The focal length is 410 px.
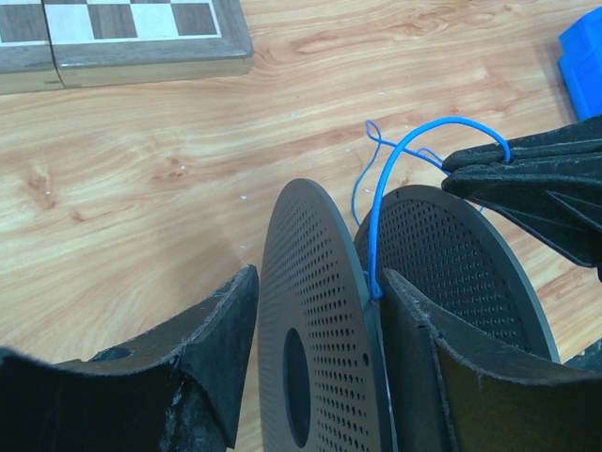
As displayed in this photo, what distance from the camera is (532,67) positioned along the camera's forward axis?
45.3 centimetres

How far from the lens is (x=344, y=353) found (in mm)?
139

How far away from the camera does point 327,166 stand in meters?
0.35

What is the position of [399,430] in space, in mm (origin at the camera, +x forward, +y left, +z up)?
(110, -27, -57)

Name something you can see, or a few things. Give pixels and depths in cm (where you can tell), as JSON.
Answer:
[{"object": "thin blue cable", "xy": [388, 168]}, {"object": "black spool", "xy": [451, 254], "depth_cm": 19.4}]

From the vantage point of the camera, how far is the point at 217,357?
9.1 cm

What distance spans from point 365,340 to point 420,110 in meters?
0.32

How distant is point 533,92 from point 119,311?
0.47m

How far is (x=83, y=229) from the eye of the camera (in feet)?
0.94

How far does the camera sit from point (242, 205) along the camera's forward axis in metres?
0.32

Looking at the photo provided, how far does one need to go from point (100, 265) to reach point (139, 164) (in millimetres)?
79

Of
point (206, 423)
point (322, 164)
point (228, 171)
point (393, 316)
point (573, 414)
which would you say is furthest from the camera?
point (322, 164)

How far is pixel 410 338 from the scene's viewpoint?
0.10m

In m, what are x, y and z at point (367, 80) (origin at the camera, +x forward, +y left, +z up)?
(0.386, -0.064, 0.139)

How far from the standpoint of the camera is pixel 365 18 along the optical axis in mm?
408

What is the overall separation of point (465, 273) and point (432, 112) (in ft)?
0.83

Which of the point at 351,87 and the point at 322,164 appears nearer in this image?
the point at 322,164

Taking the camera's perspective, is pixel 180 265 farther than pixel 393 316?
Yes
